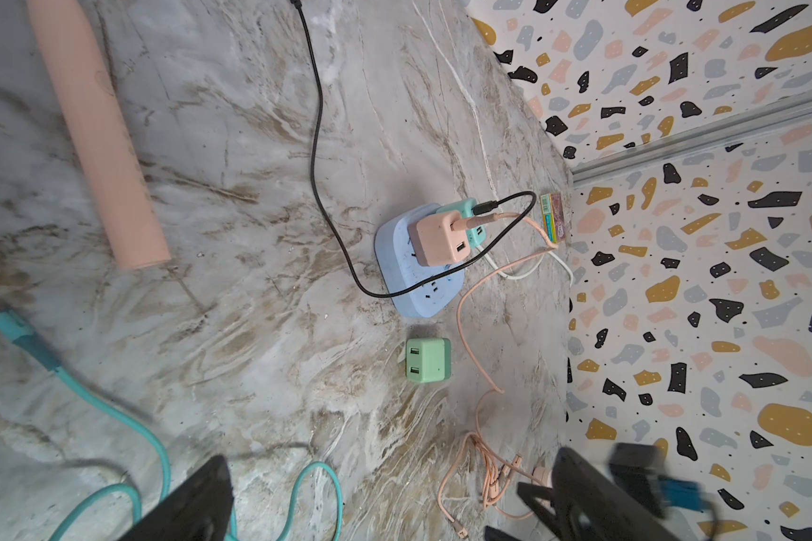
### How much should the hand move in the plane perpendicular to the gripper's axis to point right at the teal adapter at (x=466, y=207)? Tell me briefly.
Correction is 7.2 cm to the right and 1.9 cm up.

### Tell me the along-axis distance from the gripper's tips to the teal adapter at (x=466, y=207). Tell me briefly.
About 22.5 cm.

### Question for the scene: gripper goes 50 cm ahead in its facing direction — is the blue power strip at (x=423, y=297) still beyond it?
no

### How far must the fingertips go to be at the pink adapter at (x=433, y=240)? Tell me briefly.
Close to 21.0 cm.

